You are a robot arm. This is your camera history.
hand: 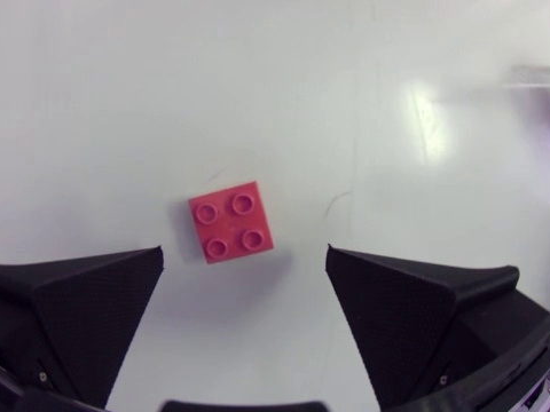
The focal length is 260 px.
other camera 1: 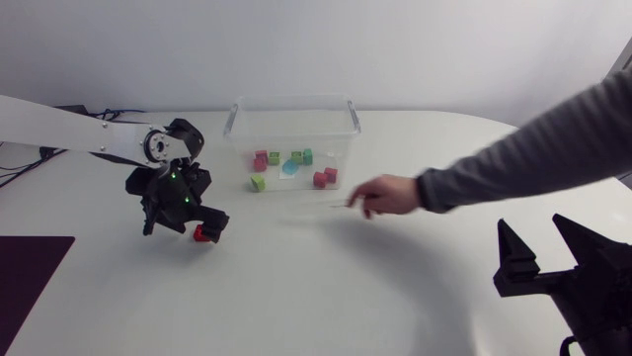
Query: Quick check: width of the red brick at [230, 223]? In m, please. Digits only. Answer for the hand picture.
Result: 0.033
